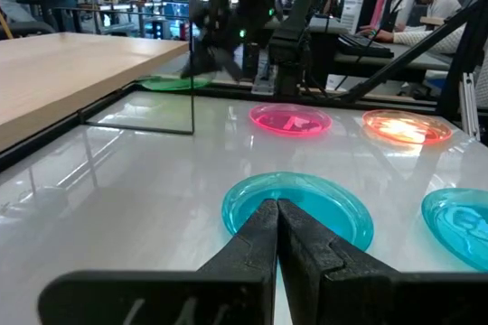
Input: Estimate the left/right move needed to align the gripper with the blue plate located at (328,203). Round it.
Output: Right: 8 cm.
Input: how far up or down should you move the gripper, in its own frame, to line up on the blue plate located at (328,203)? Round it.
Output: Down: 10 cm.
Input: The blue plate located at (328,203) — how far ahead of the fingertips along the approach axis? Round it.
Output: About 20 cm.
